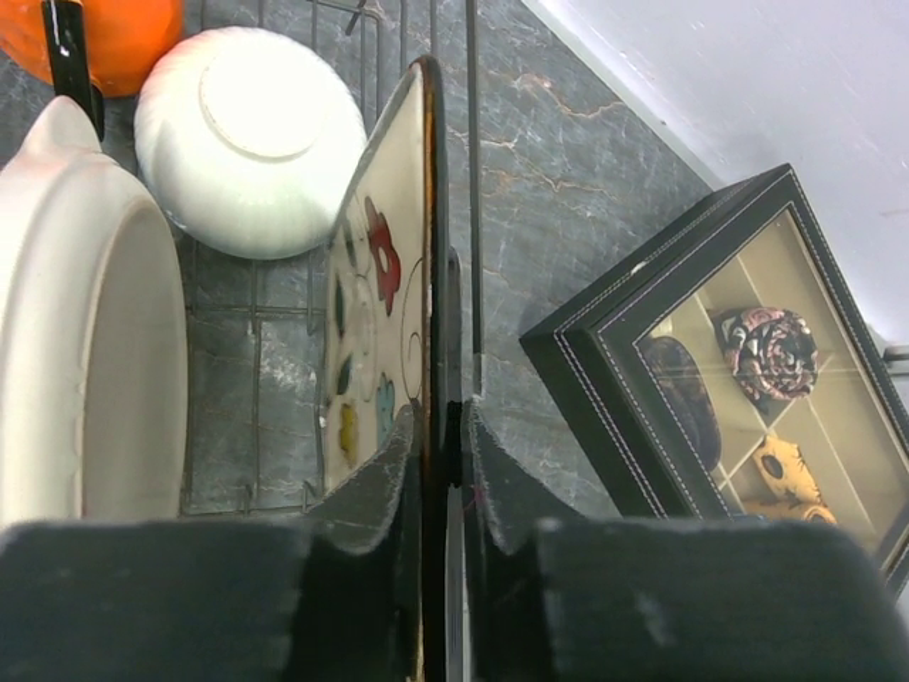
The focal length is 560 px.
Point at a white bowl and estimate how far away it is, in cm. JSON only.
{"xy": [257, 134], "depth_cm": 24.5}
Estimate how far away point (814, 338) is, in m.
0.427
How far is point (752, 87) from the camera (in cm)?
43.8
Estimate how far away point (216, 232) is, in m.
0.272
